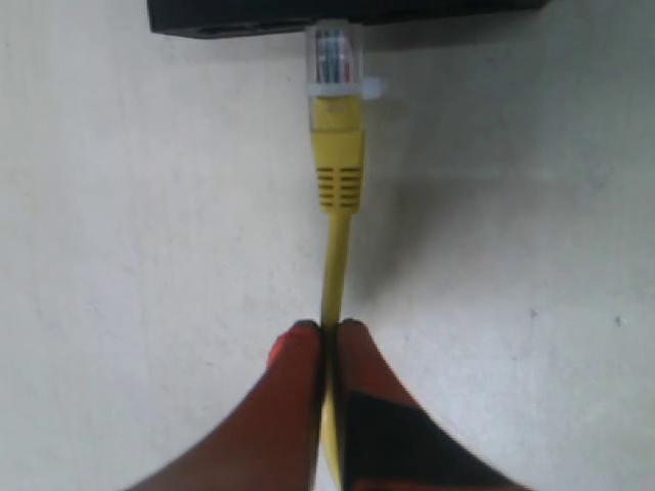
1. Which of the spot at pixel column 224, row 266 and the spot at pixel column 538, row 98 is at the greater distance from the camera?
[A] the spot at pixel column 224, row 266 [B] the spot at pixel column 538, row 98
A
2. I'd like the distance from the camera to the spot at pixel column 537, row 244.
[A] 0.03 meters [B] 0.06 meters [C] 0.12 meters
C
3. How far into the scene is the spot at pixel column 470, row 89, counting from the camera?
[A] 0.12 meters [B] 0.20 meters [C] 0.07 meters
A
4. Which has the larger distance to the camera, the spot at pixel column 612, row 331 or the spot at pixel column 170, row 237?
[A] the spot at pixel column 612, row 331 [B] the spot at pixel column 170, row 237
B
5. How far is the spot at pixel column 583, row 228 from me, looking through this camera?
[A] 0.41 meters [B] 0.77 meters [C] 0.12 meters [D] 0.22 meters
C
